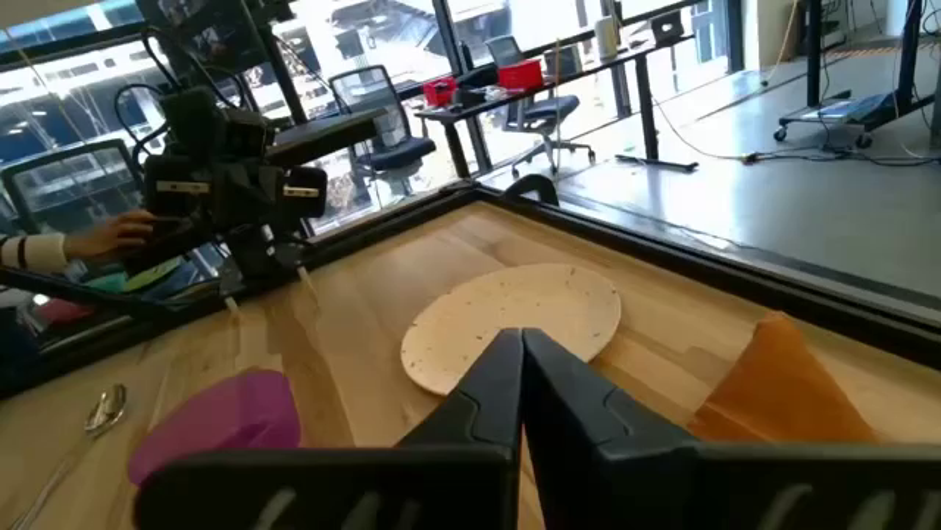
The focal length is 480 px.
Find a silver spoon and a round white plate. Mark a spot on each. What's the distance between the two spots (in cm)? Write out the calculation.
Silver spoon: at (106, 414), depth ≈ 52.6 cm
Round white plate: at (550, 296), depth ≈ 49.4 cm
Offset across the image ≈ 50.7 cm
Depth offset = 52.6 - 49.4 = 3.2 cm
Total distance = √(offset across the image² + depth offset²) = √(50.7² + 3.2²) = 50.8 cm
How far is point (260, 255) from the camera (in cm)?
71.2
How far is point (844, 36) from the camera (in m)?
4.208
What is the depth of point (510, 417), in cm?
6.6
